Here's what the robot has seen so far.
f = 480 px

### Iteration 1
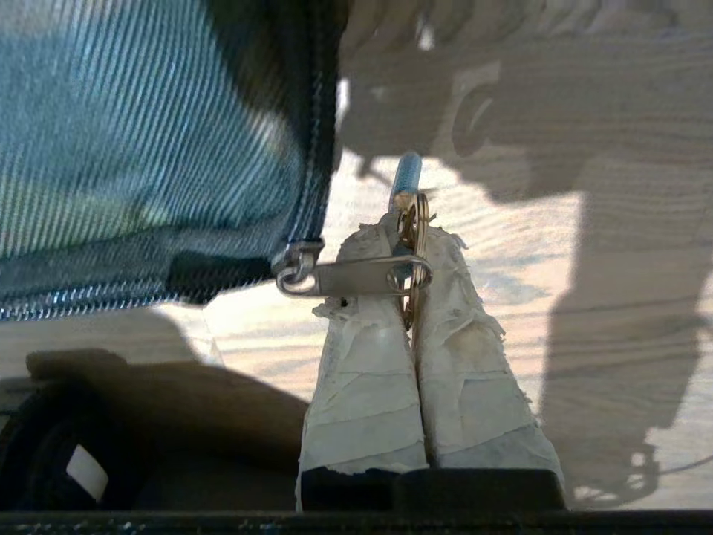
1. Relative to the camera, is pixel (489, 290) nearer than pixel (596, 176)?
no

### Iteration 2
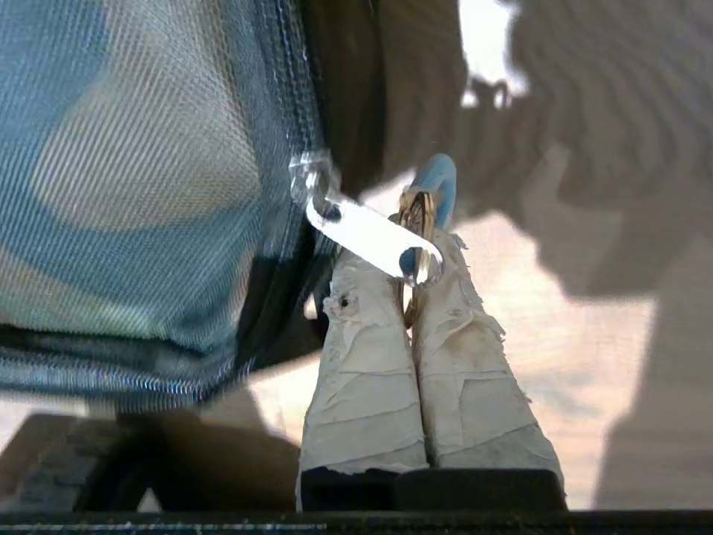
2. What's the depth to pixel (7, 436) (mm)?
It's roughly 476 mm from the lens.
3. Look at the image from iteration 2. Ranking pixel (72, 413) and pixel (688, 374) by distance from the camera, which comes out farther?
Pixel (72, 413) is further.
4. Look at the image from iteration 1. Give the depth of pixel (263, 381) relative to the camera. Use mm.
The depth is 399 mm.

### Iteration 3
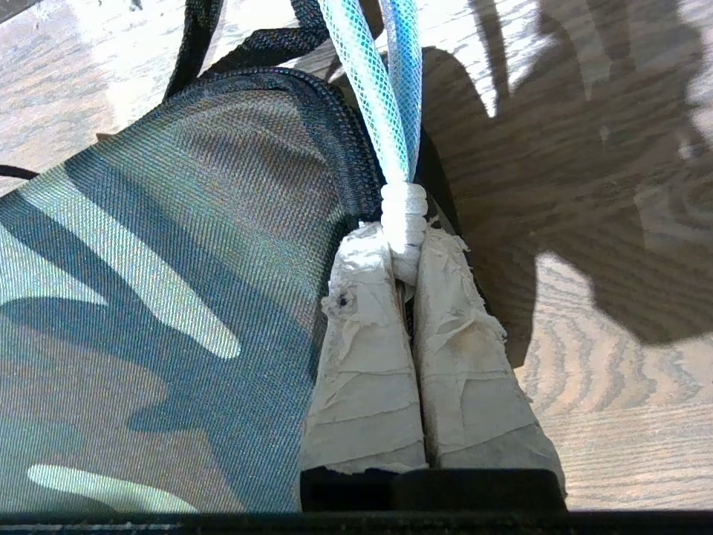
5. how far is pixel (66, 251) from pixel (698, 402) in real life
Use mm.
Straight line: 360 mm.
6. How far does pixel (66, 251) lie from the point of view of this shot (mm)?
Somewhere near 176 mm.
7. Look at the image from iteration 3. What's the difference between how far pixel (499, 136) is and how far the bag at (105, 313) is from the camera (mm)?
103 mm more distance.
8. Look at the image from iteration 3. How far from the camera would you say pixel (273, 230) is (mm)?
I'd estimate 145 mm.
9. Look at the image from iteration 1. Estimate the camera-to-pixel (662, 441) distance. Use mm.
459 mm from the camera.
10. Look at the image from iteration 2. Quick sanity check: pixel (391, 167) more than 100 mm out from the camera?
yes
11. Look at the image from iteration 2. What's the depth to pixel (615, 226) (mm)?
It's roughly 264 mm from the lens.
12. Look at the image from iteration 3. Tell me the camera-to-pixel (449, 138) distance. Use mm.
Its depth is about 287 mm.
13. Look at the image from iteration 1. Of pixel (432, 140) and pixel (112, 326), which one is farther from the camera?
Pixel (112, 326) is more distant.
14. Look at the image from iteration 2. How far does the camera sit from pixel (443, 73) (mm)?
239 mm or so.
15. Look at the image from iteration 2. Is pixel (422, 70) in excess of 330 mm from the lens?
no
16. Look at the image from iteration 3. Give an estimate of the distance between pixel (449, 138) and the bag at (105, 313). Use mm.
208 mm
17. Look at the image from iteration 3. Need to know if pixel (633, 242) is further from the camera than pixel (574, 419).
no
